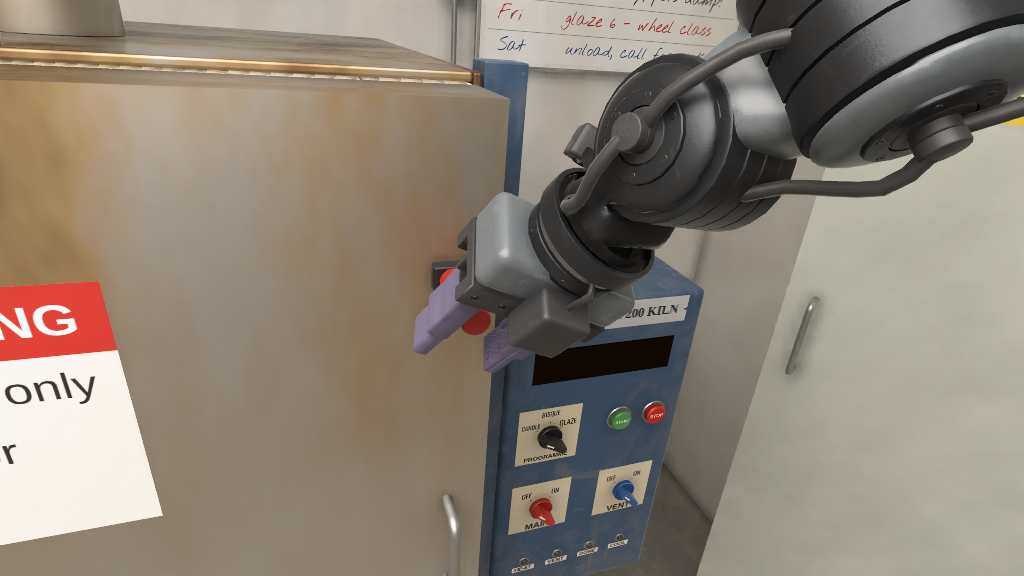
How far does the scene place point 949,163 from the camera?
0.914m

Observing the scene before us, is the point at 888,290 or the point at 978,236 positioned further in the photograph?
the point at 888,290

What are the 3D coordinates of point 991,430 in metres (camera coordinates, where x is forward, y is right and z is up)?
(0.985, 0.862, -0.256)

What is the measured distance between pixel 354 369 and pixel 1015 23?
1.462 feet

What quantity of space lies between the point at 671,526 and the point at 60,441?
1.975 m

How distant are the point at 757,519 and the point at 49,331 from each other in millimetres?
1432

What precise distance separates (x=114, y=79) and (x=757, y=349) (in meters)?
1.764

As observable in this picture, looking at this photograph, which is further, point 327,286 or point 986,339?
point 986,339

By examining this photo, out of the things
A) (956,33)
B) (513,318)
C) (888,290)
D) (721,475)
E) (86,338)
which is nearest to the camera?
(956,33)

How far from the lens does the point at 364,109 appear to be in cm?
38.6

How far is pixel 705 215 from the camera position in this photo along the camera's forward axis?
22.9 centimetres

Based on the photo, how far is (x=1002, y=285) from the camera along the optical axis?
3.006ft

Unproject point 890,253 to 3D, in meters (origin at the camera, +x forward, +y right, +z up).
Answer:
(1.003, 0.693, 0.063)

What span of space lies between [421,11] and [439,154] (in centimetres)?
111.2

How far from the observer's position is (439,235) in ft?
1.459

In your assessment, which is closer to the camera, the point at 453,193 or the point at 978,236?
the point at 453,193

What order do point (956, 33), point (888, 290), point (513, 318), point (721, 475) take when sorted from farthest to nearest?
1. point (721, 475)
2. point (888, 290)
3. point (513, 318)
4. point (956, 33)

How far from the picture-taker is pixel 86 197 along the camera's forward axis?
0.354m

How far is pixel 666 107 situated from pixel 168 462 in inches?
18.53

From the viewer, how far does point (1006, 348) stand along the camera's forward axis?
937 mm

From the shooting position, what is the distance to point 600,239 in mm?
259

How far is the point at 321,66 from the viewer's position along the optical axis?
0.463 meters

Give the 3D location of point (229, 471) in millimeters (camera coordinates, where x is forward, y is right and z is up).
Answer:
(474, -245, -159)
